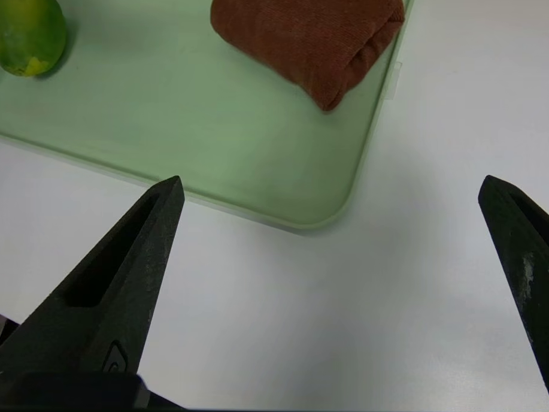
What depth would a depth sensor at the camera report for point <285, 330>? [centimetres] 26.4 centimetres
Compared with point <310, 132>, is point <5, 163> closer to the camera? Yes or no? no
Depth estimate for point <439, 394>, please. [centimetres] 22.7 centimetres
